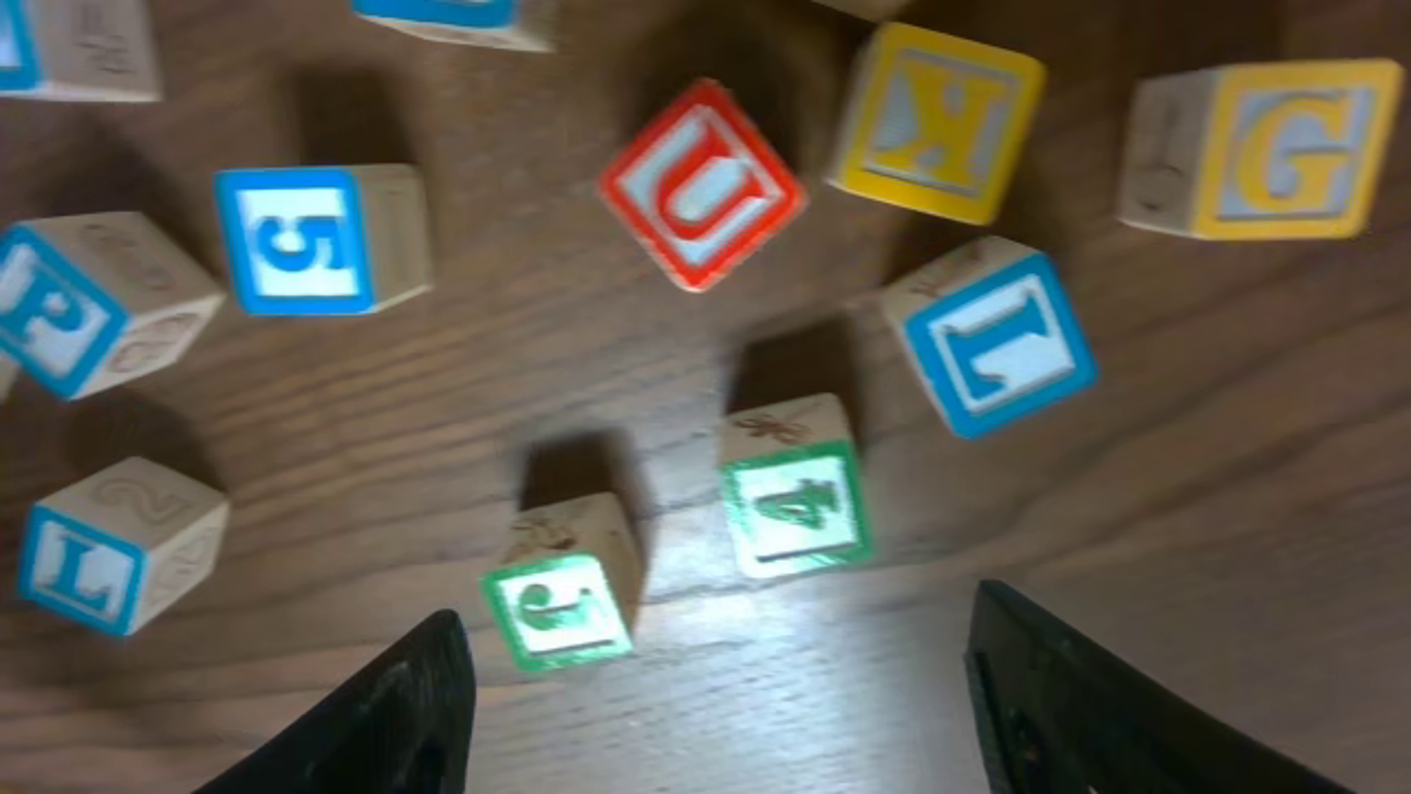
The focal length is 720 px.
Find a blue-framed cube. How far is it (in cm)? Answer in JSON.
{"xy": [982, 309], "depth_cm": 14.2}
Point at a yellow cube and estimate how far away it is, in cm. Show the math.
Position in the image: (949, 89)
Opposite edges: (852, 101), (1020, 146)
Span in the image = sqrt((1020 - 852)**2 + (146 - 101)**2) = 174 px
Actual span ~ 3.2 cm
Depth = focal length * actual span / span in the image = 720 * 3.2 / 174 = 13.2 cm
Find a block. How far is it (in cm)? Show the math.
Position in the image: (1257, 135)
Opposite edges: (1259, 65), (1259, 239)
Span in the image = 239 - 65 = 174 px
Actual span ~ 3.1 cm
Depth = focal length * actual span / span in the image = 720 * 3.1 / 174 = 12.8 cm
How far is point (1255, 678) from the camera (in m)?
0.198
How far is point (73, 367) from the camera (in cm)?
16.1
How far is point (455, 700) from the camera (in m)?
0.089
